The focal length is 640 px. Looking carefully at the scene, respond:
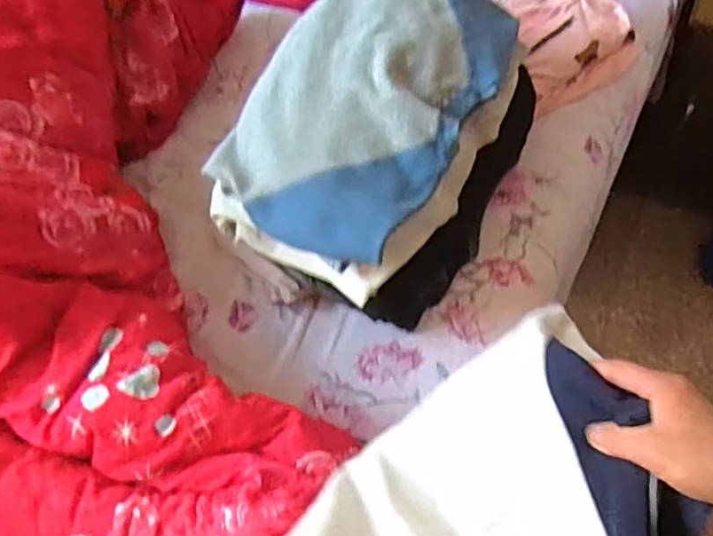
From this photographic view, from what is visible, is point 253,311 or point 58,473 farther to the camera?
point 253,311

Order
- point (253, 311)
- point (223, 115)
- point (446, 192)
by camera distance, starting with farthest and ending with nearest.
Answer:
1. point (223, 115)
2. point (253, 311)
3. point (446, 192)

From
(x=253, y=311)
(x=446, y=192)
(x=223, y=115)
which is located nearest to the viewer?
(x=446, y=192)

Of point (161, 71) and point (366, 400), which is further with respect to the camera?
point (161, 71)

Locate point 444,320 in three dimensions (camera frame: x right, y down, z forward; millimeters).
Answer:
(113, 68, 805)

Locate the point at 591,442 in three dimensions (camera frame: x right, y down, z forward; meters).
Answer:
(0.159, 0.118, 0.416)

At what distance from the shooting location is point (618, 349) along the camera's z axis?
1213 mm

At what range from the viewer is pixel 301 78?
0.750m

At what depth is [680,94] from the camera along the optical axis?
1110 mm

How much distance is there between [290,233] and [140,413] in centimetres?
23.7

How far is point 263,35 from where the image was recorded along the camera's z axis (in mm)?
1014

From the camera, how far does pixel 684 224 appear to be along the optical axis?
4.096 feet

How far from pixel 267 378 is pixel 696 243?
37.02 inches

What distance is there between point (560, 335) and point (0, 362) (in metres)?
0.565

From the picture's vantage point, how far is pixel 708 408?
373 mm

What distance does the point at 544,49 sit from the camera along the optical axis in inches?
34.83

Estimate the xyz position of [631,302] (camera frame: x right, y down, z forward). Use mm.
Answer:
(588, 73, 1319)

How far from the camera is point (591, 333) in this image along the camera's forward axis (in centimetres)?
121.1

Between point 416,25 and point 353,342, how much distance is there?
38.8 centimetres

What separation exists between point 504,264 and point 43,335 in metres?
0.546

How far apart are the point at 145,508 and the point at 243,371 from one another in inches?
8.29

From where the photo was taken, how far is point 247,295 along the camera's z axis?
0.836 m

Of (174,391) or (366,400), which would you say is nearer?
(174,391)
